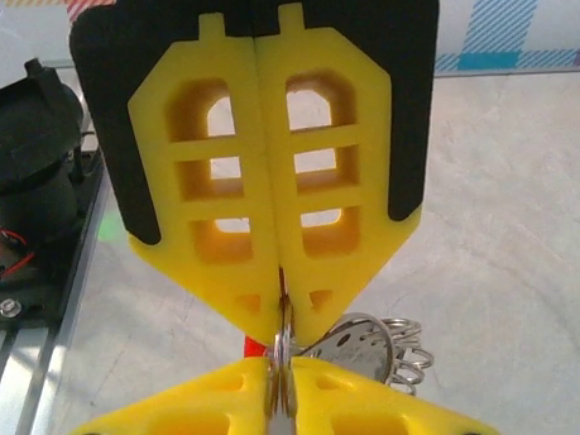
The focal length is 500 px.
**Question:** Which is more close to camera, the spot at pixel (533, 355) or the spot at pixel (247, 183)?
**Answer:** the spot at pixel (247, 183)

**Question:** Check: the spot at pixel (375, 251) nearer than 1.9 inches to camera?
**Answer:** no

**Question:** Quick one: depth of the spot at pixel (389, 47)?
**Answer:** about 2.7 inches

**Question:** If I drew a straight line from the spot at pixel (39, 362) to the spot at pixel (80, 297), how long would it be?
**Answer:** about 2.2 inches

